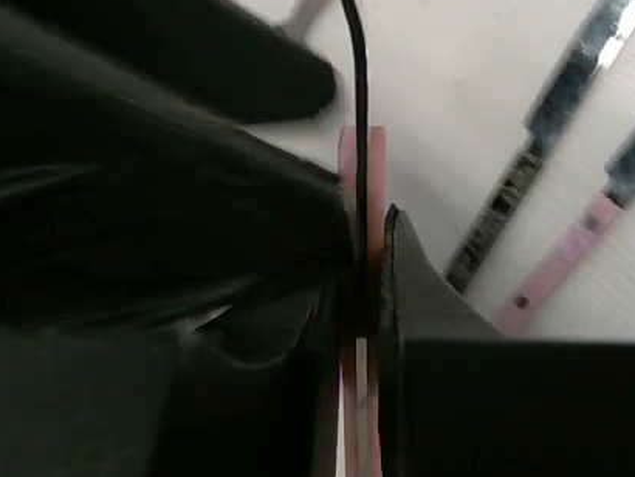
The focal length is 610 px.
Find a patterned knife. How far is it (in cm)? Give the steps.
Pixel: (618, 10)
Edges: (548, 84), (579, 104)
Apparent size = √((579 − 548)² + (104 − 84)²) = 37 px
Actual size ≈ 1.7 cm
Depth = focal length × actual size / apparent size = 610 × 1.7 / 37 = 28.0 cm
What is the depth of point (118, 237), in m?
0.078
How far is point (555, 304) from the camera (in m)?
0.263
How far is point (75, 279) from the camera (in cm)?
8.1
